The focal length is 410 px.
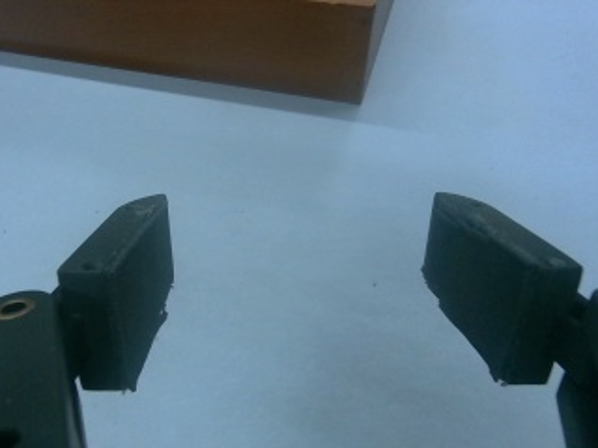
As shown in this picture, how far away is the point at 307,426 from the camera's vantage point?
0.425ft

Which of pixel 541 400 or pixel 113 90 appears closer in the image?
pixel 541 400

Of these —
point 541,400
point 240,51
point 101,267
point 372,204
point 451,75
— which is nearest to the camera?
point 101,267

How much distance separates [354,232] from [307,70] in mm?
84

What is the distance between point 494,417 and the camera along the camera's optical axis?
13.1 cm

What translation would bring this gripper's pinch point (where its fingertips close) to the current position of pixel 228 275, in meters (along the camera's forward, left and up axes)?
(0.045, 0.028, -0.014)

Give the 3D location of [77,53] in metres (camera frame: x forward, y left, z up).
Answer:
(0.226, 0.129, 0.100)

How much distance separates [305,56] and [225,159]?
60mm

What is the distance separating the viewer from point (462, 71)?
217mm

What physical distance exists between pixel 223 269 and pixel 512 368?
4.23 inches

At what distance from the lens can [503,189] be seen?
0.581ft

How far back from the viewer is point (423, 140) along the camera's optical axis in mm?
192

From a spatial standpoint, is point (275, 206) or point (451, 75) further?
point (451, 75)

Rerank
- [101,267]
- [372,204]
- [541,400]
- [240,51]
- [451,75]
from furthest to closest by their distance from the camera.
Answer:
[451,75]
[240,51]
[372,204]
[541,400]
[101,267]

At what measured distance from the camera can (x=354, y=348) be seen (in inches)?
5.62

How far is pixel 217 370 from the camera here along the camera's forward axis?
0.456ft

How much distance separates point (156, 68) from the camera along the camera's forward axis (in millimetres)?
220

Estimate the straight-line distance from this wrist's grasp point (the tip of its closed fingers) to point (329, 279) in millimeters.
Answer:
47

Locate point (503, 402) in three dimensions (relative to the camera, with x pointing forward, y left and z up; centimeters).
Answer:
(13.3, -6.5, -5.7)

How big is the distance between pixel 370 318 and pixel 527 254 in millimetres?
81

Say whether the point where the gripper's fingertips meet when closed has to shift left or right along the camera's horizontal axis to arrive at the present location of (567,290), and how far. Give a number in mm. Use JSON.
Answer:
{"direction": "right", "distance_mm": 45}

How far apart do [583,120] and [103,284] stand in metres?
0.218

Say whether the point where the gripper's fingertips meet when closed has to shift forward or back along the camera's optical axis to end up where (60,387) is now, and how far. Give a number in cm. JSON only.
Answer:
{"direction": "back", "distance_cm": 6.3}

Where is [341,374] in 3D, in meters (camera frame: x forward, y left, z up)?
(0.138, -0.014, -0.051)

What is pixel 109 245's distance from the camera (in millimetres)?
74

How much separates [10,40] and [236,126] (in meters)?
0.158

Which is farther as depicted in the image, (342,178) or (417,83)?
(417,83)
